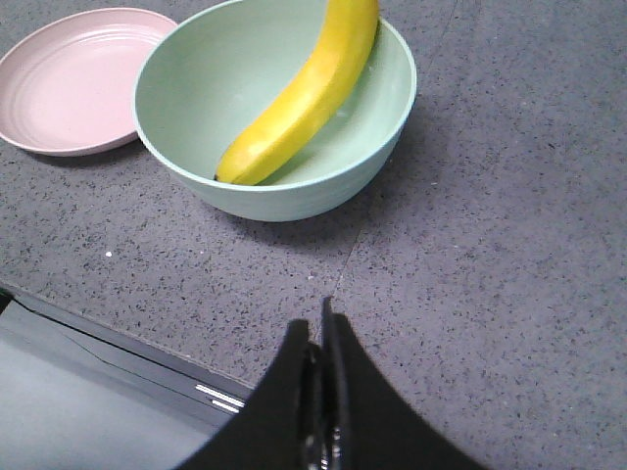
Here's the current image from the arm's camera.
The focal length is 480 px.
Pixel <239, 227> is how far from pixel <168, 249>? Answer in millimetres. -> 57 mm
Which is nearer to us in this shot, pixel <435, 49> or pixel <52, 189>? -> pixel <52, 189>
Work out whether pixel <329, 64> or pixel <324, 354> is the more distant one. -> pixel <329, 64>
